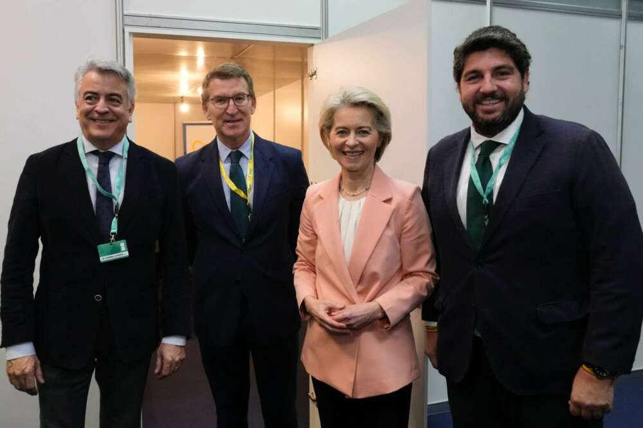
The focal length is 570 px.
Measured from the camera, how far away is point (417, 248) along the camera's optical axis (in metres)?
1.98

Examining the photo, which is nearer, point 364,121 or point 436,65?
point 364,121

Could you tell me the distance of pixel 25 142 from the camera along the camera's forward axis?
3117mm

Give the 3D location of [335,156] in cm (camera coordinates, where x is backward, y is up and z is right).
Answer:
(-211, 22, 5)

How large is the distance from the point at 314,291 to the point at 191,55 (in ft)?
15.9

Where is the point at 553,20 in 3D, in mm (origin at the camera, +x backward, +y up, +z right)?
(-3922, 1337, 1611)

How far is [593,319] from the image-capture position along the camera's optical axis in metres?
1.60

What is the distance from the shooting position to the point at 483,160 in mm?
1809

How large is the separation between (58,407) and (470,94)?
68.3 inches

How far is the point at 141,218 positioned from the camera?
1991 millimetres

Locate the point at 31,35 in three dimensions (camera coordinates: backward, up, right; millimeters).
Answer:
(-3088, 972, -1580)

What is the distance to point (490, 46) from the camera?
1756mm

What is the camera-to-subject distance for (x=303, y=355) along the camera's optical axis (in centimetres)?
214

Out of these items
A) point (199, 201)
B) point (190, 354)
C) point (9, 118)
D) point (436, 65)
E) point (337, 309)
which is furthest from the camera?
point (190, 354)

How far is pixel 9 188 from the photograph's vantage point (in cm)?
313

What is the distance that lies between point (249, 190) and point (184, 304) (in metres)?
0.54

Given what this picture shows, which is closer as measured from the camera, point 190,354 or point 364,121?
point 364,121

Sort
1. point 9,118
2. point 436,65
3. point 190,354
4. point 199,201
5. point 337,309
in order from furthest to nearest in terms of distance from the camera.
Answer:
point 190,354, point 436,65, point 9,118, point 199,201, point 337,309

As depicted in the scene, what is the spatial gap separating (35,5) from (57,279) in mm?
1895

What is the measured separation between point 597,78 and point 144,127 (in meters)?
9.50

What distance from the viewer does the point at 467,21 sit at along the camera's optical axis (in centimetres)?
376

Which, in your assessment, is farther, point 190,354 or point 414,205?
point 190,354

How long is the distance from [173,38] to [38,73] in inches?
30.3
